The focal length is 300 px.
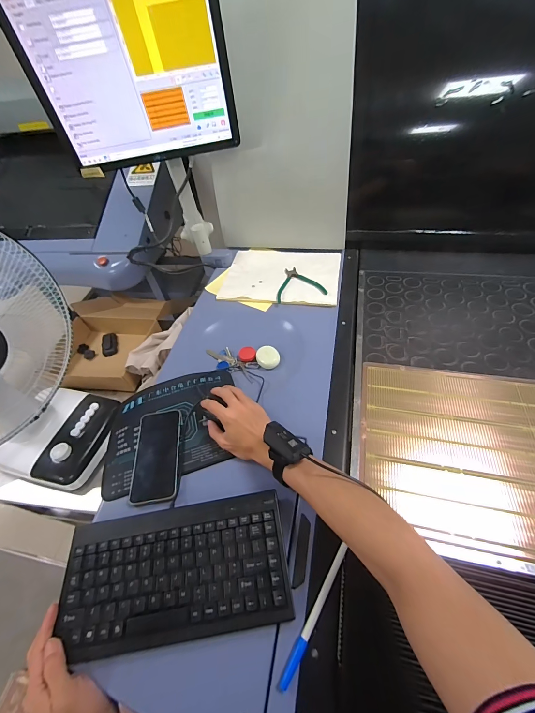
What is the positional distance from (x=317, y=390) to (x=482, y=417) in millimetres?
279

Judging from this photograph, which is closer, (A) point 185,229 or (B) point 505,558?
(B) point 505,558

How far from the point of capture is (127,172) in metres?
1.39

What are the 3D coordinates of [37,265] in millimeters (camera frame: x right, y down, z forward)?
(-513, -203, 663)

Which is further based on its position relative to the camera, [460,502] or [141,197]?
[141,197]

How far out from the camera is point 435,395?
0.54 metres

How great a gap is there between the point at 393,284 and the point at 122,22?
73.8 cm

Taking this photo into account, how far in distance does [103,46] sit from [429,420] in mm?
886

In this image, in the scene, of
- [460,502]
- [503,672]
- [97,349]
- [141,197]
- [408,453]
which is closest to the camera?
[503,672]

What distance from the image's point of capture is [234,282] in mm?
815

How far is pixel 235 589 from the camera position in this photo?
1.213ft

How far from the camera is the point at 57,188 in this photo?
62.98 inches

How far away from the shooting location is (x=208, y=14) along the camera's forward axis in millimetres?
529

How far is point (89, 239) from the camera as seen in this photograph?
4.409ft

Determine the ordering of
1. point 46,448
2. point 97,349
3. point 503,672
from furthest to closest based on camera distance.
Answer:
point 97,349 > point 46,448 > point 503,672

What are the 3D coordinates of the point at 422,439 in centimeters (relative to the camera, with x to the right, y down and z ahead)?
(25.9, 13.9, 49.9)

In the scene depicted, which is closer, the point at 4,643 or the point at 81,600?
the point at 81,600

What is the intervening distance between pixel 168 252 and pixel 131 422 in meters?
2.06

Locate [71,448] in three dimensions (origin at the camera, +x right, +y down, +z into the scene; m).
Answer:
(-0.513, 0.242, 0.781)

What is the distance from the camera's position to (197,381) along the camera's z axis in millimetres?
614

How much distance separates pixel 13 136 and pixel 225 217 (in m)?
1.56

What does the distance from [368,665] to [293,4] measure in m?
1.09

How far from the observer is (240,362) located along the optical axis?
675 mm
